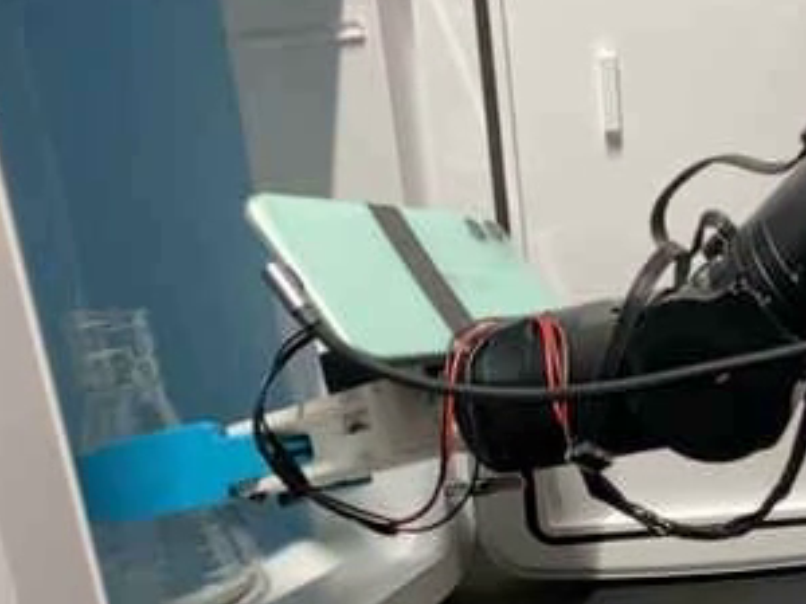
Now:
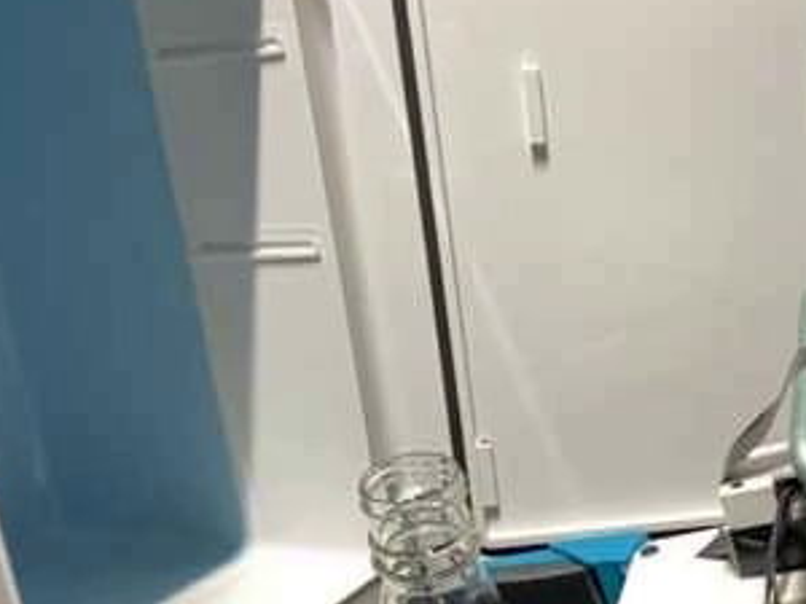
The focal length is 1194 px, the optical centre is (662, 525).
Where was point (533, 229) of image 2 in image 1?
[605, 217]
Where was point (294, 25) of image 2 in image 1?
[375, 10]
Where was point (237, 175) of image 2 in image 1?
[314, 159]
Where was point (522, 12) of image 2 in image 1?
out of view
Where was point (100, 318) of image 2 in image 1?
[174, 298]
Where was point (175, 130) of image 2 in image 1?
[254, 112]
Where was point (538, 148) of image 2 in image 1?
[613, 136]
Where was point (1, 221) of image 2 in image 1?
[80, 200]
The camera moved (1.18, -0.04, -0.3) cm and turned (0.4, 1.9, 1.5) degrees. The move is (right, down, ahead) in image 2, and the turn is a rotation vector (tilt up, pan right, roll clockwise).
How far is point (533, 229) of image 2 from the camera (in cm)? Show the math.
In image 1: (605, 217)
Lens distortion: small
With the camera's turn undone = (605, 217) rotated by (-0.4, -1.9, -1.5) degrees = (557, 227)
Shift in x = 557 − 533 = 24 px
Pixels from centre = 557 − 662 = -105 px
Depth = (focal length × move right − pixels from centre × move ahead) ÷ shift = (1194 × 1.18 − (-105) × (-0.3)) ÷ 24 = (1408.92 − 31.5) ÷ 24 = 1377.42 ÷ 24 = 57.4 cm
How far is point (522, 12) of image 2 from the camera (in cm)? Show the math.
In image 1: out of view, so can't triangulate
Depth by eye ≈ 53.8 cm
